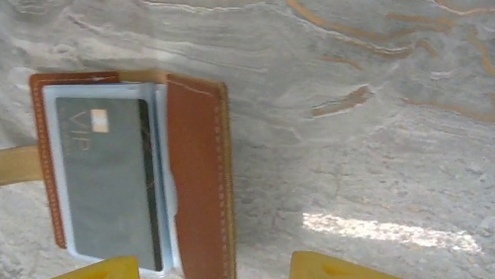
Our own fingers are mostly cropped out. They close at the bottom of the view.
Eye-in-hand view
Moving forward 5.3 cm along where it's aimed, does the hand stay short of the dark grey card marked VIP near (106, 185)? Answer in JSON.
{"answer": true}

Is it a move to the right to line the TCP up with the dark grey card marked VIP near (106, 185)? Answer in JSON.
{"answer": false}

